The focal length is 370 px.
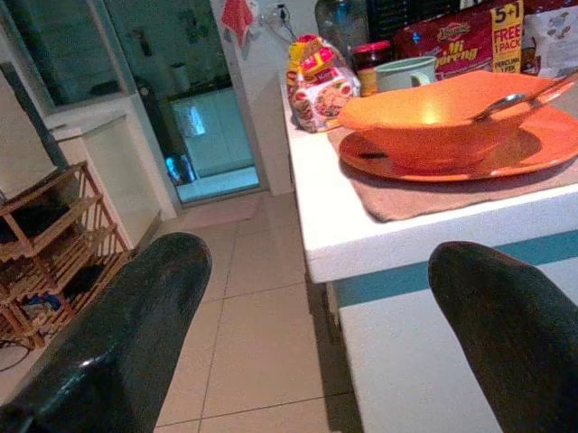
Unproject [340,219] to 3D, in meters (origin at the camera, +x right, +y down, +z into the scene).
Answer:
(0.040, 0.003, 0.304)

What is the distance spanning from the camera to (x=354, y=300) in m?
0.320

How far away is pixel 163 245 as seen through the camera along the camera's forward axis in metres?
0.086

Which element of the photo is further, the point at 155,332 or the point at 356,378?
the point at 356,378

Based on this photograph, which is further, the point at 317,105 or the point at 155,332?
the point at 317,105

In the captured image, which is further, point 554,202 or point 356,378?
point 356,378

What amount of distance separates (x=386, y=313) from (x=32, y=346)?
1.513 meters

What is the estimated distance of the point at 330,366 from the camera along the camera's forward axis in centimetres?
104.3

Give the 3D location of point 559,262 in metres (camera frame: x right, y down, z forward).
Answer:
(0.224, 0.039, 0.307)

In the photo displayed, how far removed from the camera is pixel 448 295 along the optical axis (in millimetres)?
94

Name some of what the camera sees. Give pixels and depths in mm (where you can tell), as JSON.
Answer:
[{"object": "metal spoon", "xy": [515, 98], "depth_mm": 258}, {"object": "flat orange plate", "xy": [533, 148], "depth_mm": 326}, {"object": "slatted wooden rack", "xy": [54, 244]}, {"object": "light green mug", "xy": [405, 71], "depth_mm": 469}, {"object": "glossy orange plastic bowl", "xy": [433, 114], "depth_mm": 405}]

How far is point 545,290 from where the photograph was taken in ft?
0.222

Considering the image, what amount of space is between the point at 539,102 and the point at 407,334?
218mm

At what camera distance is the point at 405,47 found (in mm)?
565

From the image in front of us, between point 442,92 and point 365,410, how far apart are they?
1.177 ft

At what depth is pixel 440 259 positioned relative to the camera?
3.84 inches

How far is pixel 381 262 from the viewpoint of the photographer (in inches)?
11.08

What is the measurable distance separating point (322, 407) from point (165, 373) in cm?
98.8
